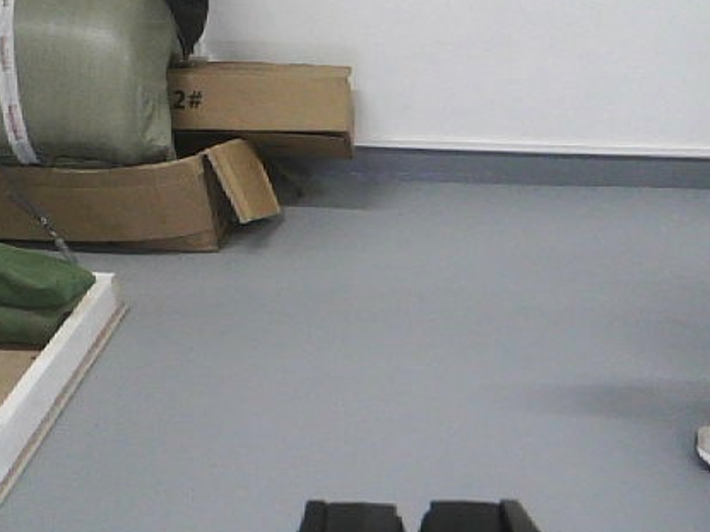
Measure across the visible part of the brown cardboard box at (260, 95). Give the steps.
Actual span ≈ 24.4 cm
Edges: (259, 151), (262, 63)
Span in the image = √((262 - 259)² + (151 - 63)²) = 88 px
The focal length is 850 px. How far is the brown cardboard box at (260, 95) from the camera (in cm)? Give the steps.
Distance = focal length · actual span / span in the image = 850 · 24.4 / 88 = 235.7 cm
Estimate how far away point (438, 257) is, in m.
2.254
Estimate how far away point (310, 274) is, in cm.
215.8
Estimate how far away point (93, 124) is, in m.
2.022
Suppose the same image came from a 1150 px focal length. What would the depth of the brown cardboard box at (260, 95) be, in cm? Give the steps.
Distance = focal length · actual span / span in the image = 1150 · 24.4 / 88 = 318.9 cm
